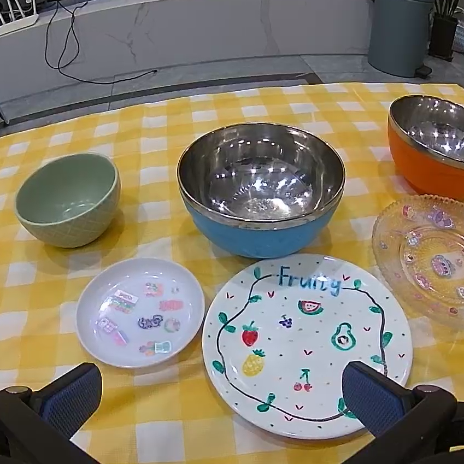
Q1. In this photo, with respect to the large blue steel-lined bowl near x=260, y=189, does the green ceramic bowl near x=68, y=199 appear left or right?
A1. left

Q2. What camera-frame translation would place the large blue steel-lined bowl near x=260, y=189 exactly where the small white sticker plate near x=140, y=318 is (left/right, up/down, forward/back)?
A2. left: 9.6 cm, down: 10.7 cm and back: 4.0 cm

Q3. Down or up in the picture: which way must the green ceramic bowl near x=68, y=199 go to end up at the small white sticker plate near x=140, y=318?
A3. down

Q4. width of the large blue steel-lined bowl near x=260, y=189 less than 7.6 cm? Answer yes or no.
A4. no

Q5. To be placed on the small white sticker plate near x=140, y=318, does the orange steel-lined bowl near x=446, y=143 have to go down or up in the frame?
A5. down

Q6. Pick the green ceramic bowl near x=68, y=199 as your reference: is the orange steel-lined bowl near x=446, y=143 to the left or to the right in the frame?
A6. right

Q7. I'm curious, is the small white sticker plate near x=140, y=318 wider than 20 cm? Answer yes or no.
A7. no

